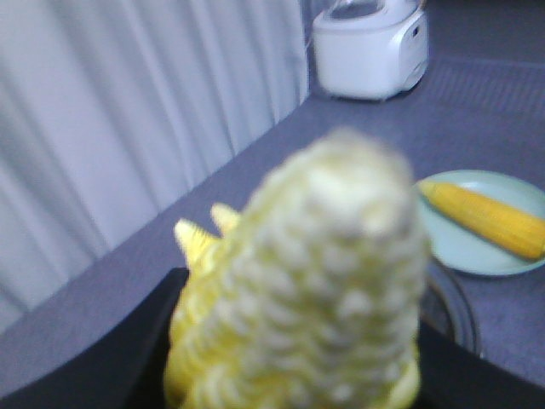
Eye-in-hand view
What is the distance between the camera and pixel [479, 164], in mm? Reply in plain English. Pixel [479, 164] lies at roughly 705 mm from the camera.
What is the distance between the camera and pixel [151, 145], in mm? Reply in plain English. Pixel [151, 145] lies at roughly 712 mm from the camera.
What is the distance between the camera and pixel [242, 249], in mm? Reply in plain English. Pixel [242, 249] lies at roughly 71 mm from the camera.
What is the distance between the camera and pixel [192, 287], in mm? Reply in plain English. Pixel [192, 287] lies at roughly 92 mm from the camera.
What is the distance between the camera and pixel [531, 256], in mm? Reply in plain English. Pixel [531, 256] lies at roughly 507 mm from the camera.
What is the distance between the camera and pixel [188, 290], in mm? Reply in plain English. Pixel [188, 290] lies at roughly 92 mm from the camera.
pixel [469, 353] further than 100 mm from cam no
